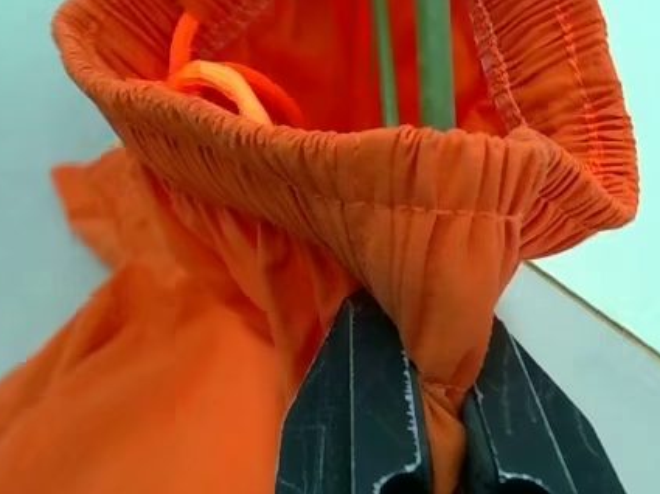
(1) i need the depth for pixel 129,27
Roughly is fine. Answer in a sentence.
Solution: Pixel 129,27 has a depth from the camera of 12 cm.
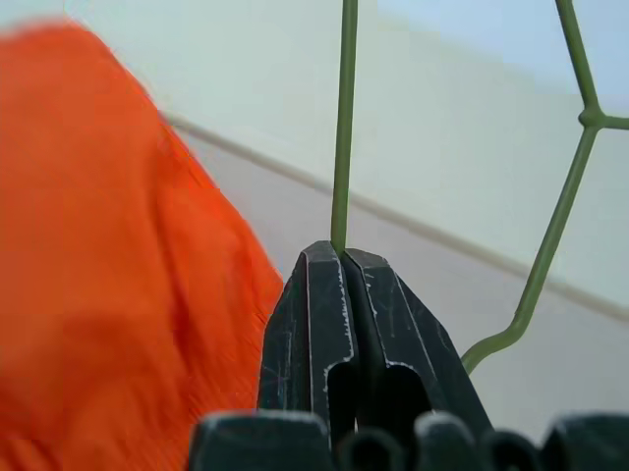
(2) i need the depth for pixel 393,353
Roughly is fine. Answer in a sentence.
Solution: Pixel 393,353 has a depth from the camera of 6 cm.
